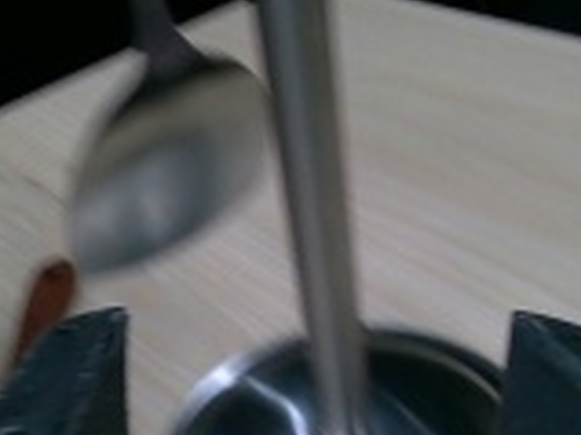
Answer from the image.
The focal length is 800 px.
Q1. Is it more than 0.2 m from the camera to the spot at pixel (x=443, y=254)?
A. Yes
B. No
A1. A. Yes

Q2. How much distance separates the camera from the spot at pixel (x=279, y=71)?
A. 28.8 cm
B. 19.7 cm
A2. B. 19.7 cm

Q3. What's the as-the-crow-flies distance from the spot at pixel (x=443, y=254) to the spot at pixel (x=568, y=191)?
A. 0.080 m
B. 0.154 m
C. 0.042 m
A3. A. 0.080 m

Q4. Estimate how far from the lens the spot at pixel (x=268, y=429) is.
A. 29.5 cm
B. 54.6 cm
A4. A. 29.5 cm

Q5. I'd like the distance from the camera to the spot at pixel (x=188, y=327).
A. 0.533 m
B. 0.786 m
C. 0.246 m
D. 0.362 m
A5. D. 0.362 m

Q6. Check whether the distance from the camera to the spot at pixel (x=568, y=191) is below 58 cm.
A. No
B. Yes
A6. B. Yes

